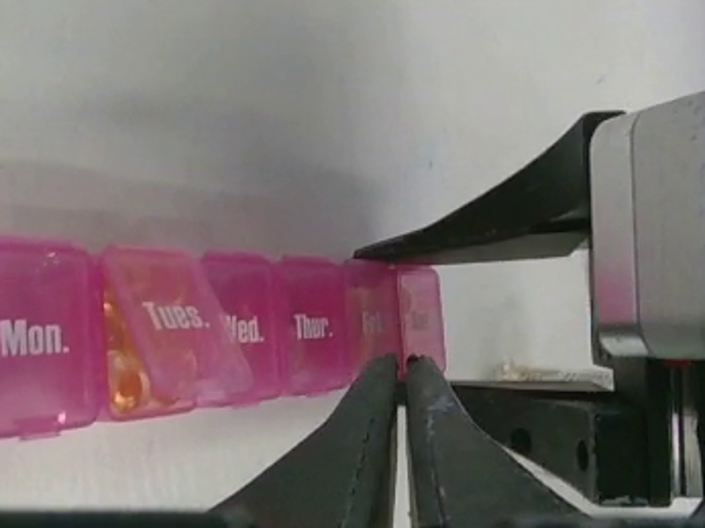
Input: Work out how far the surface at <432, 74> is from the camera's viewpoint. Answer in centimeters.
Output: 33.5 centimeters
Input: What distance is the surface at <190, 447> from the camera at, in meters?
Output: 0.229 meters
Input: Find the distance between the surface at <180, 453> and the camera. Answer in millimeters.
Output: 226 millimeters
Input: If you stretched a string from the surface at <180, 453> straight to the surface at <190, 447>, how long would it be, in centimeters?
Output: 0.4 centimeters
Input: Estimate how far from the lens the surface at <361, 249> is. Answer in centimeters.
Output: 26.6 centimeters
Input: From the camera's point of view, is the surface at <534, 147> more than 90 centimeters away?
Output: no
